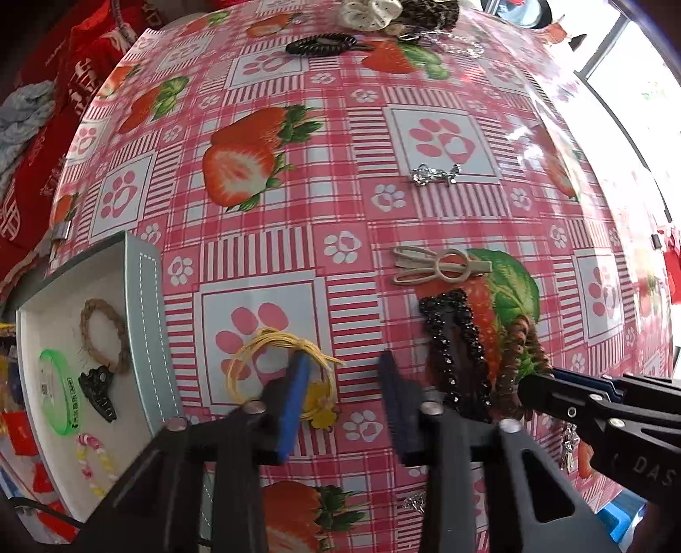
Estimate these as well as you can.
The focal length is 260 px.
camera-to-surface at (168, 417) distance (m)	0.103
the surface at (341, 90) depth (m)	0.158
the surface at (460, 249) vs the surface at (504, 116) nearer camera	surface at (460, 249)
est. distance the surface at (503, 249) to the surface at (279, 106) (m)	0.183
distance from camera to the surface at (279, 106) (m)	0.154
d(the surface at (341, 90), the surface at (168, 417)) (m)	0.243
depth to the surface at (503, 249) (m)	0.138
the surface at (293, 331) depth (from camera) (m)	0.129
